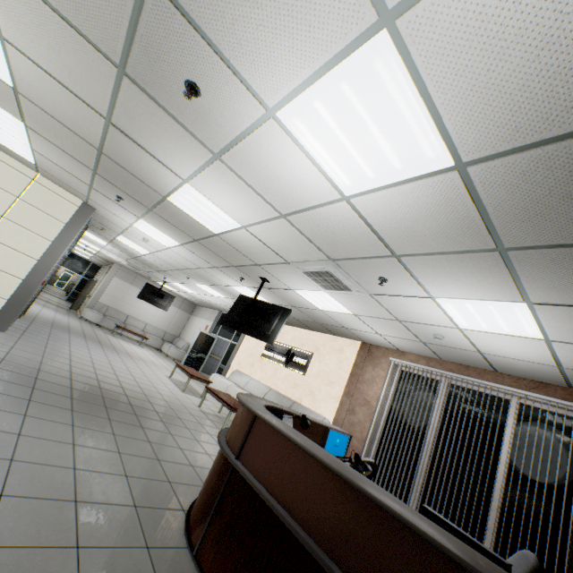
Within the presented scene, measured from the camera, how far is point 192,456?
13.9 ft

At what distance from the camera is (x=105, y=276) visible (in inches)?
641

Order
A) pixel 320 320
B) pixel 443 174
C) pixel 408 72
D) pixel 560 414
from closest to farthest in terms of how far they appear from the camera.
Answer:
pixel 408 72 < pixel 443 174 < pixel 560 414 < pixel 320 320

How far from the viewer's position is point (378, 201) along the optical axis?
8.48 feet

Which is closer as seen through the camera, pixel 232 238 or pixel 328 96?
pixel 328 96

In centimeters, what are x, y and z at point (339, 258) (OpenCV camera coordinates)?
(73, -38, 391)

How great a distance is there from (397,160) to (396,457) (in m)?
6.22

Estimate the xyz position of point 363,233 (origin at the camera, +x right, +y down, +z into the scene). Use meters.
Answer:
(0.84, -0.58, 3.13)

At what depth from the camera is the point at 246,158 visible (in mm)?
2820

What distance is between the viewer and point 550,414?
15.7ft

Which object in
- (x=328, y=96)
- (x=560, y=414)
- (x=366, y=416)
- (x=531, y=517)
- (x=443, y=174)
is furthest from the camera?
(x=366, y=416)

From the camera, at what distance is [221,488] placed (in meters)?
2.44

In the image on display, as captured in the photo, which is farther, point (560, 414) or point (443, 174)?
point (560, 414)

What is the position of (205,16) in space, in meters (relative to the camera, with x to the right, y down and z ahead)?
(-0.49, -1.65, 1.75)

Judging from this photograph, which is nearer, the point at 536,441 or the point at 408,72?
the point at 408,72

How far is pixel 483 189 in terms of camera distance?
202 centimetres

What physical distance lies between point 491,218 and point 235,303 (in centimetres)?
541

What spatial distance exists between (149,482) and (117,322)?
1375 centimetres

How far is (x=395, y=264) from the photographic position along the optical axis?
344cm

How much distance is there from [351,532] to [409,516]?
36 centimetres

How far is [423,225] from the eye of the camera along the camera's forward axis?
2613 millimetres

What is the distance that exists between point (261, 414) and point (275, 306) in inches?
149

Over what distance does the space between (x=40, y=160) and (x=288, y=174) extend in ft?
18.4
